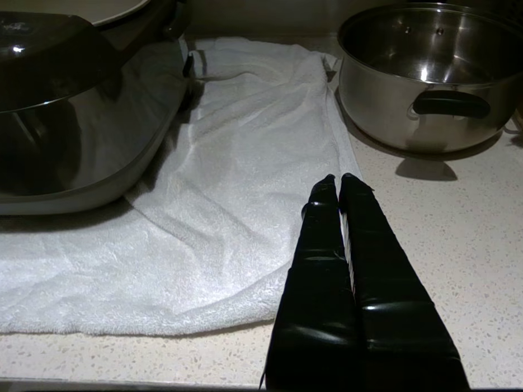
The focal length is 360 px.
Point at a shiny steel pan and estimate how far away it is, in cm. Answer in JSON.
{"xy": [436, 72], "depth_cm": 55.3}
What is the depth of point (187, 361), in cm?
29.0
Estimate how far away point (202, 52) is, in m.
0.610
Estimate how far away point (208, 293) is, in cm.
32.7
